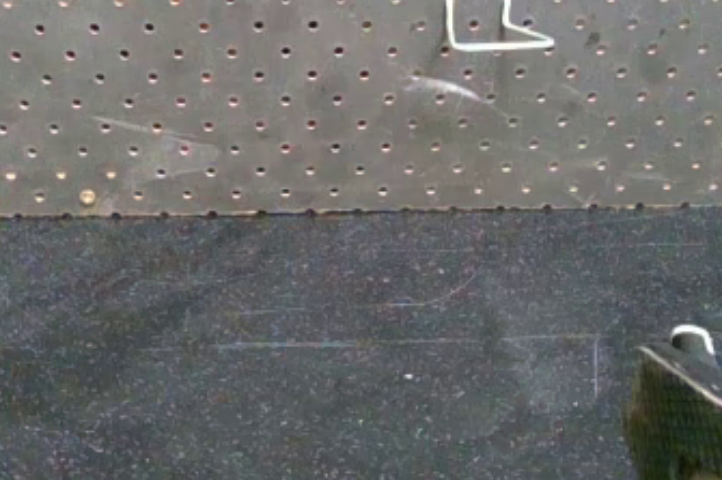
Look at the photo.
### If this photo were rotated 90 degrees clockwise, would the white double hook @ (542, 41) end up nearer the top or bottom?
bottom

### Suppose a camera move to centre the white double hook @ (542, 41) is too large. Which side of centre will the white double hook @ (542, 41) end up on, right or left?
left

